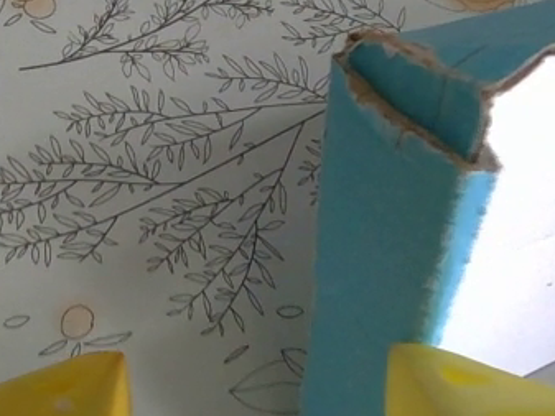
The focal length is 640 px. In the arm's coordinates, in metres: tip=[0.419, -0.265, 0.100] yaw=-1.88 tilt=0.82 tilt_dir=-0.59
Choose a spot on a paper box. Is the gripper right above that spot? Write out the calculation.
Paper box: pixel (485, 168)
Going straight down, the gripper lands at: (172, 372)
Gap right in the picture ≈ 0.019 m
Gap up in the picture ≈ 0.024 m
Picture right, in the arm's axes = (cos(yaw), sin(yaw)) = (cos(-1.88), sin(-1.88)) = (-0.304, -0.953)
Picture up, in the arm's axes = (-sin(yaw), cos(yaw)) = (0.953, -0.304)
Move = gap right * picture right + gap up * picture up = 0.019 * (-0.304, -0.953) + 0.024 * (0.953, -0.304) = (0.017, -0.025) m
Goal = tip + move = (0.419, -0.265) + (0.017, -0.025) = (0.436, -0.290) m
Length of the move = sqrt(0.017^2 + (-0.025)^2) = 0.030 m
Lined up (within 0.02 m)? 0.030 >= 0.02, so no
